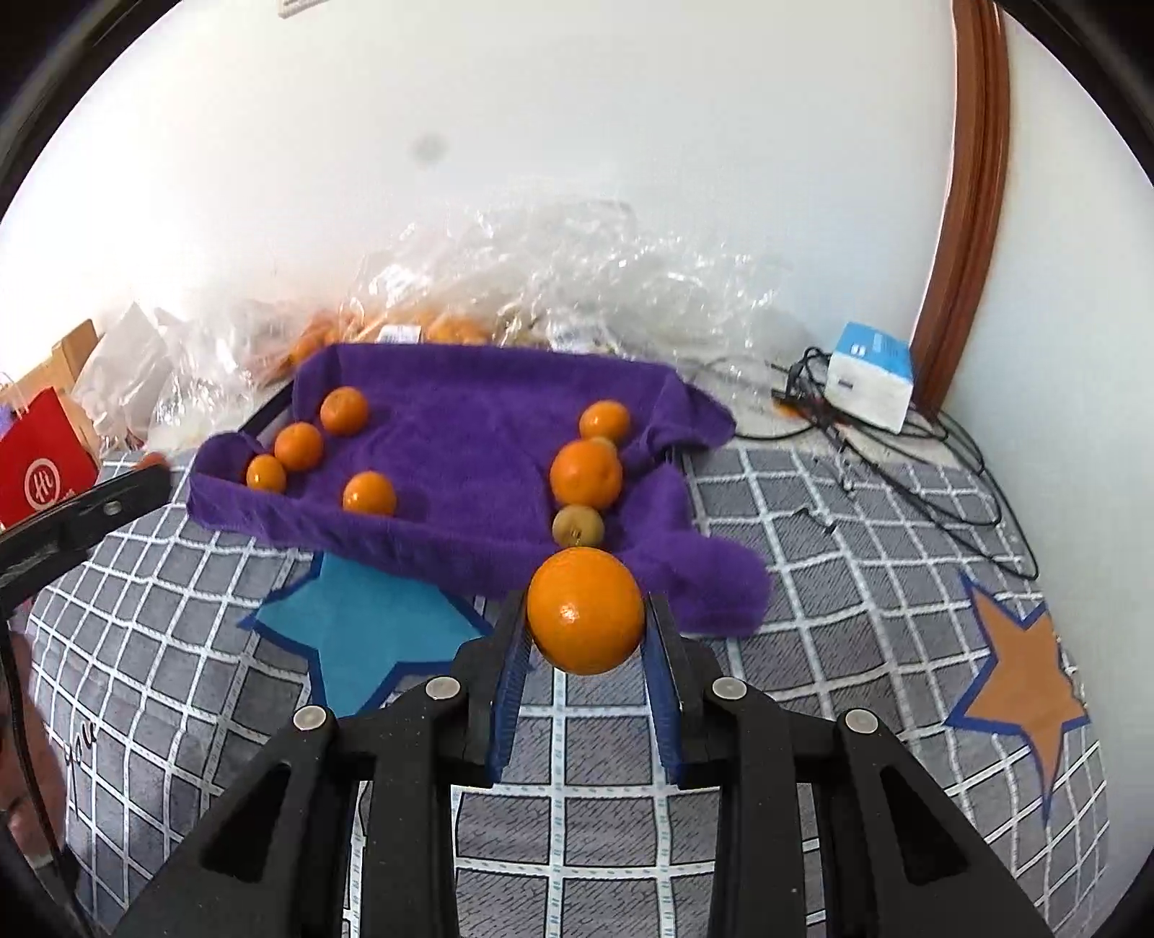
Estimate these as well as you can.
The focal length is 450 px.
Is the orange at 583,600 down or up from the purple cloth at 467,428 as it appears in the image?
Answer: down
Toward the purple cloth at 467,428: does the orange at 583,600 go closer to the camera or farther from the camera?
Answer: farther
Is the orange at 583,600 narrow enough to be grasped by fingers that can open only to 0.04 meters?
Answer: Yep.
